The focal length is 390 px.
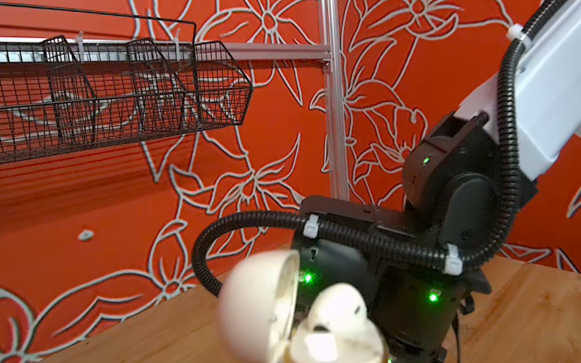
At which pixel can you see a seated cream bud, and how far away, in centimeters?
[339, 304], 8.6 centimeters

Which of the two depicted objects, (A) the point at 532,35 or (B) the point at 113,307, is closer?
(A) the point at 532,35

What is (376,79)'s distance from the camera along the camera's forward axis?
2.926 ft

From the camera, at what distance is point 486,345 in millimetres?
475

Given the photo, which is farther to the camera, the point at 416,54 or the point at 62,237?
the point at 416,54

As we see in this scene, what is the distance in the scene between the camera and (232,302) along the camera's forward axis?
0.08 meters

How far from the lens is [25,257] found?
1.955ft

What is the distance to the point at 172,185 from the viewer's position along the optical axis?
0.73 metres

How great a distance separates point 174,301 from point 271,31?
536 mm

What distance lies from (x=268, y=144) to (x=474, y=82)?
44.6 cm

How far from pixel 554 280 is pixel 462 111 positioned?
1.600ft

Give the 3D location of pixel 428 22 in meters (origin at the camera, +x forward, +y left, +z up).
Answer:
(0.770, -0.291, 0.310)

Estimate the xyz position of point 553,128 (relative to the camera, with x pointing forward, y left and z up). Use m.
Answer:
(0.224, -0.164, 0.031)

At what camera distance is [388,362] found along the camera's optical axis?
8.0 cm

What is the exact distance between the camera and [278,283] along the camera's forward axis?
0.08 meters

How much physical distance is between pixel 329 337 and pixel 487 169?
0.19m

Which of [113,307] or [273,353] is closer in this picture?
[273,353]

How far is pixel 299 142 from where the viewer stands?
0.94m
